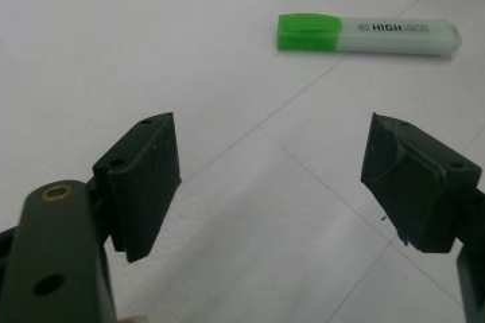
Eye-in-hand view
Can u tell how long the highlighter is 11.7 centimetres.
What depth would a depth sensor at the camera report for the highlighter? 18.8 centimetres.
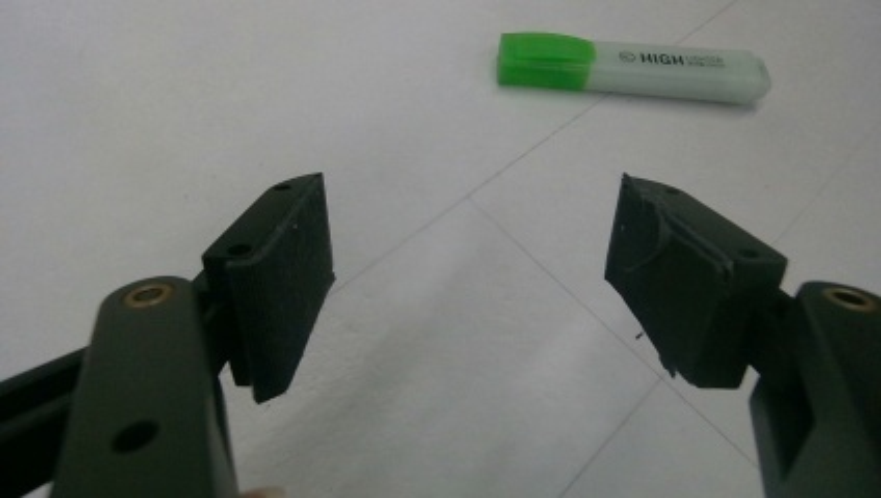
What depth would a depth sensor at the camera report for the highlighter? 19.5 centimetres.
